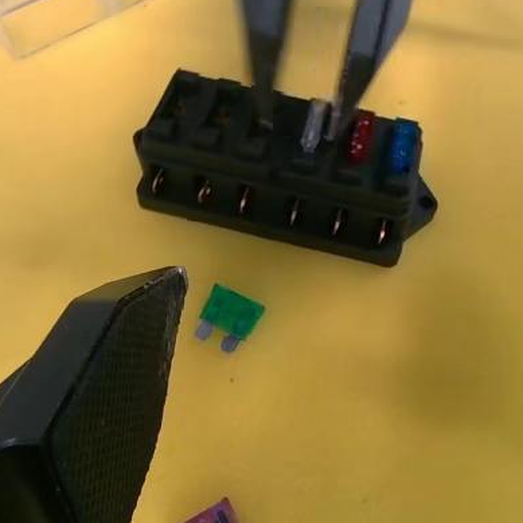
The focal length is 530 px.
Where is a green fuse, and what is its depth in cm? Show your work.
Position in the image: (231, 313)
Endpoints: (203, 309), (251, 331)
Apparent size = √((251 - 203)² + (331 - 309)²) = 53 px
Physical size ≈ 1.7 cm
Depth = focal length × physical size / apparent size = 530 × 1.7 / 53 = 17.0 cm
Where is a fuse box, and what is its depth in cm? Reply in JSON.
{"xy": [285, 171], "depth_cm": 16.5}
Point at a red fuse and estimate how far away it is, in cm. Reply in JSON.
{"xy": [359, 137], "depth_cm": 16.8}
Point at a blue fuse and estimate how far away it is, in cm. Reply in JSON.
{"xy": [404, 147], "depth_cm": 16.7}
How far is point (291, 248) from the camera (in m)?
0.186
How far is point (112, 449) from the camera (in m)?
0.067
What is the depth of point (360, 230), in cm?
17.6
